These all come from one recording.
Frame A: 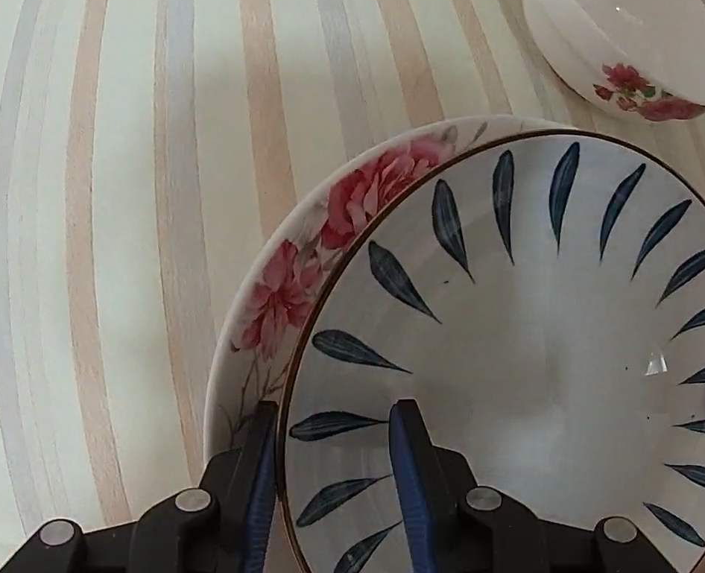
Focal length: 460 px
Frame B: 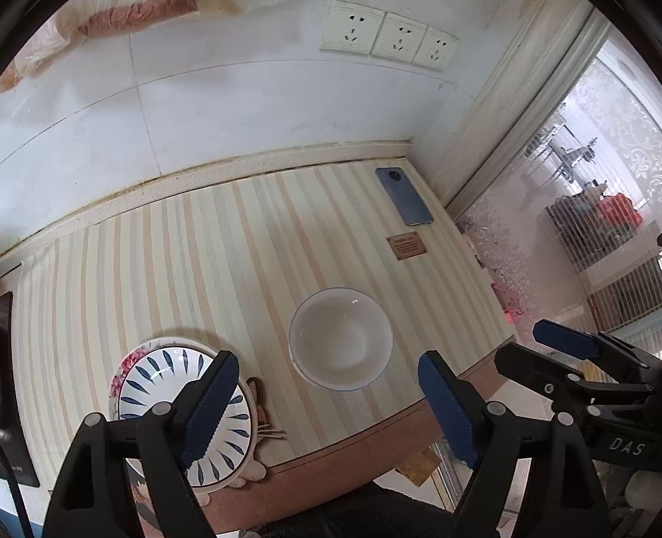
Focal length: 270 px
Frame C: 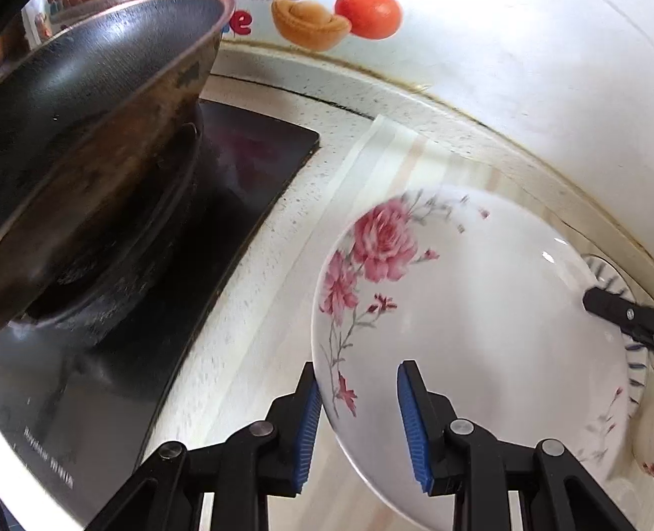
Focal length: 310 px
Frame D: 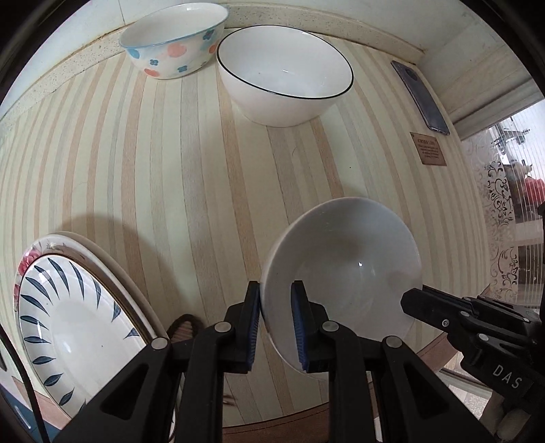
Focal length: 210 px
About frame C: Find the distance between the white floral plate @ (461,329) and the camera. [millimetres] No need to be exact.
151
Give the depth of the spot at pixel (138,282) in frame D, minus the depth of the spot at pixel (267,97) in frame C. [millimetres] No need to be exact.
-163
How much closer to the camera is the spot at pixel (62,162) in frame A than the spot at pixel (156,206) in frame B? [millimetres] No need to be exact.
250
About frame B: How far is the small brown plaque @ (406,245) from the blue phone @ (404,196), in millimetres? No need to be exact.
119
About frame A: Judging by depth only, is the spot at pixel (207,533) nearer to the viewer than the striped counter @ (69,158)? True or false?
true
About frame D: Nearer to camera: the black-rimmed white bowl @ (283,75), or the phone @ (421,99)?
black-rimmed white bowl
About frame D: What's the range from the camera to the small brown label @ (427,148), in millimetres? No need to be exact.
217
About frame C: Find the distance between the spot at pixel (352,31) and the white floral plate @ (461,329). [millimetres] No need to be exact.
284
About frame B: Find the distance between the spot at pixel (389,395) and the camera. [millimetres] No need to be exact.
356
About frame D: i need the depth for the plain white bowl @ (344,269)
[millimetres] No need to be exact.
149
